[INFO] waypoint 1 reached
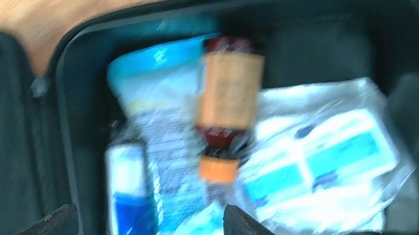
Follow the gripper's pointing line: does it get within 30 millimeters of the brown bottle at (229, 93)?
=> Nope.
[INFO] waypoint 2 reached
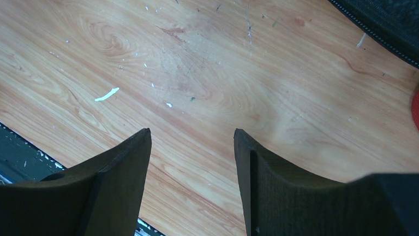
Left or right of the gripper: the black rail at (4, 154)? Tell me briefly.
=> Going by the photo, left.
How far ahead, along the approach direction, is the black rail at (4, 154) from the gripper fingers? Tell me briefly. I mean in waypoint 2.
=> 63 millimeters.
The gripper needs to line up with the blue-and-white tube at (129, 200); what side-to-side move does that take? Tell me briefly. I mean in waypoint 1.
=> Maybe 21 millimeters left.
